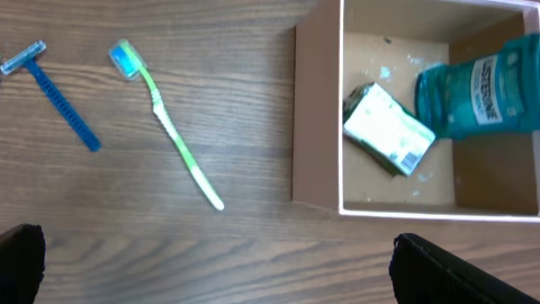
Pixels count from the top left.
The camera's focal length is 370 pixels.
Would panning the wrist camera slightly left bring the toothbrush at 126,59 nearer the image centre?

yes

Is the blue razor at 24,59's pixel column index in the image lower than the bottle at 505,92's?

yes

In the camera view, which side of the toothbrush at 126,59, right or left, faces toward the gripper?

right

If a tool sits on the right side of the blue razor at 24,59 in the camera's view and pushes it sideways, will the blue razor at 24,59 move away from the gripper?

yes

Should the operator aim the camera further left or right to frame the bottle at 505,92 in the middle?

right

